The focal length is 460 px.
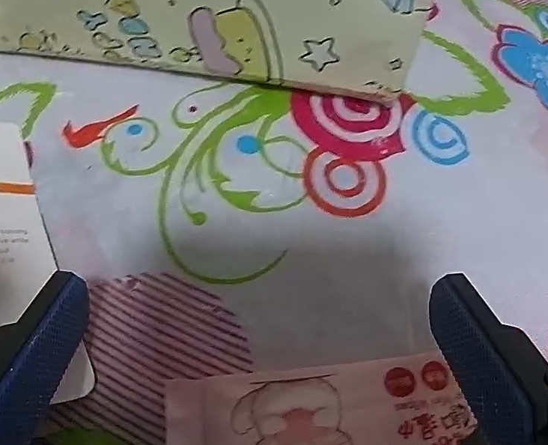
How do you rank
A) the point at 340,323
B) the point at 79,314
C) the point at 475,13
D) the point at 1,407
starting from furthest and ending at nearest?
1. the point at 475,13
2. the point at 340,323
3. the point at 79,314
4. the point at 1,407

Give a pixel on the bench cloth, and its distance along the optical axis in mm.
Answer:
(412,239), 149 mm

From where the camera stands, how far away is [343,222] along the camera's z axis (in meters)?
0.150

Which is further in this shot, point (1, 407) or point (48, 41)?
point (48, 41)

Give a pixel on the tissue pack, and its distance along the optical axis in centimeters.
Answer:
(315,441), 10.5 centimeters

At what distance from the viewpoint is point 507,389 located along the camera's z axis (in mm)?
76

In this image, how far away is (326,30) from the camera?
148 millimetres

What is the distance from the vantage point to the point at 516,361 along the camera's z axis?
0.078 meters

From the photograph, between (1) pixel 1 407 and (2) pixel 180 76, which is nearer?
(1) pixel 1 407

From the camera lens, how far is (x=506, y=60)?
0.211 metres

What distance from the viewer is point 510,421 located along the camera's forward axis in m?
0.073

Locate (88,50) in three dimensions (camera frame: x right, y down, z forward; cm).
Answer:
(-7.6, -6.8, 16.7)

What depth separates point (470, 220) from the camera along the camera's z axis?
15.5 centimetres

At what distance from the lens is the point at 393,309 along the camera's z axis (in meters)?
0.135

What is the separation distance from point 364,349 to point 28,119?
0.147 metres

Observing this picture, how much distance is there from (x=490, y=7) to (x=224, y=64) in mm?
186

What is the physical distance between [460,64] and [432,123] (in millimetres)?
52

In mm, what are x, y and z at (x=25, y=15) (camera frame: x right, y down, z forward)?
(-100, -80, 151)

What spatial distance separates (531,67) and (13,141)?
0.825ft
